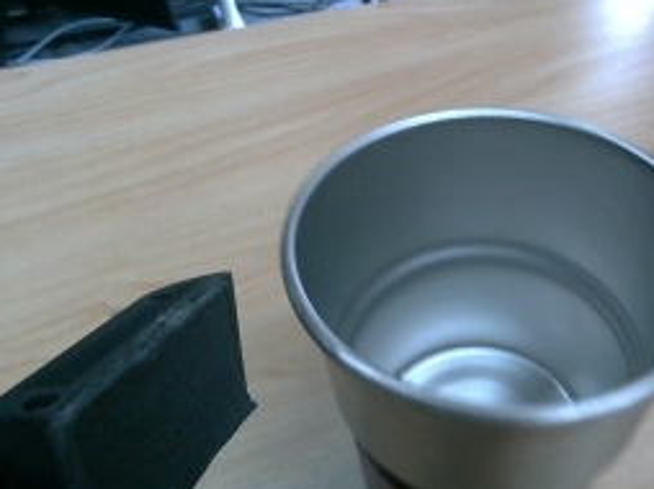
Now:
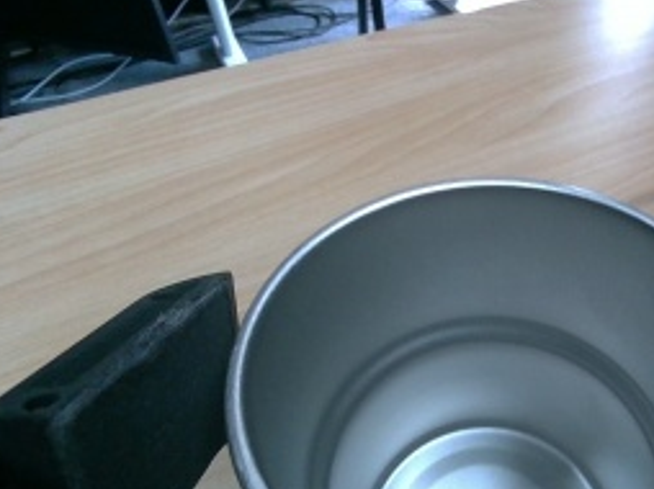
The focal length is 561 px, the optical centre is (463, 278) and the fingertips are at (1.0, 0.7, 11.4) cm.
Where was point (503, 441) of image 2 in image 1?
[495, 361]
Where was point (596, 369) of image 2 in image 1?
[578, 286]
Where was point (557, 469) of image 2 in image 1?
[542, 384]
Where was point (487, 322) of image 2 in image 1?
[485, 244]
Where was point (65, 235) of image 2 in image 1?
[94, 172]
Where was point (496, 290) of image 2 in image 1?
[495, 209]
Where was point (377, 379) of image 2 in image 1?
[387, 291]
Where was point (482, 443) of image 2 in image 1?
[477, 362]
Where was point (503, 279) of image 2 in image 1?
[502, 199]
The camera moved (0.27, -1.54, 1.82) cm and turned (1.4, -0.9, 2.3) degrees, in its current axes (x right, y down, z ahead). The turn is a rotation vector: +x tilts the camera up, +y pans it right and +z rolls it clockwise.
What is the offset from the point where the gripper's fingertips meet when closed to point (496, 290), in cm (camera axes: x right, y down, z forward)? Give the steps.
Match in image 1: (495, 209)
Lens distortion: small
With the camera's turn undone = (495, 209) rotated by (-1.4, 0.9, -2.3) degrees = (501, 221)
Shift in y = 221 - 290 = -69 px
Pixels from centre = 221 - 278 = -57 px
Depth = (focal length · move down - pixels from centre · move ahead) / shift = (561 · (-1.54) - (-57) · 1.82) / (-69) = (-863.94 - (-103.74)) / (-69) = -760.2 / (-69) = 11.0 cm
Right of the camera = (x - centre x) · depth / focal length = (496 - 463) · 11.0 / 561 = 0.6 cm
Down from the camera = (y - centre y) · depth / focal length = (290 - 278) · 11.0 / 561 = 0.2 cm
Offset = (right, down, depth) - fingertips = (0.6, 0.2, 11.0) - (1.0, 0.7, 11.4) = (-0.4, -0.5, -0.4) cm
Between the fingers? yes
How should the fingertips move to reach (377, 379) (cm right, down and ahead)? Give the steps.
Match in image 1: (387, 291)
Lens distortion: small
With the camera's turn undone = (387, 291) rotated by (-1.4, 0.9, -2.3) degrees = (397, 308)
Shift in y = 308 - 379 = -71 px
Pixels from centre = 308 - 278 = 30 px
Depth = (focal length · move down - pixels from centre · move ahead) / shift = (561 · (-1.54) - 30 · 1.82) / (-71) = (-863.94 - 54.6) / (-71) = -918.54 / (-71) = 12.9 cm
Right of the camera = (x - centre x) · depth / focal length = (377 - 463) · 12.9 / 561 = -2.0 cm
Down from the camera = (y - centre y) · depth / focal length = (379 - 278) · 12.9 / 561 = 2.3 cm
Offset = (right, down, depth) - fingertips = (-2.0, 2.3, 12.9) - (1.0, 0.7, 11.4) = (-3.0, 1.6, 1.5) cm
Between the fingers? no
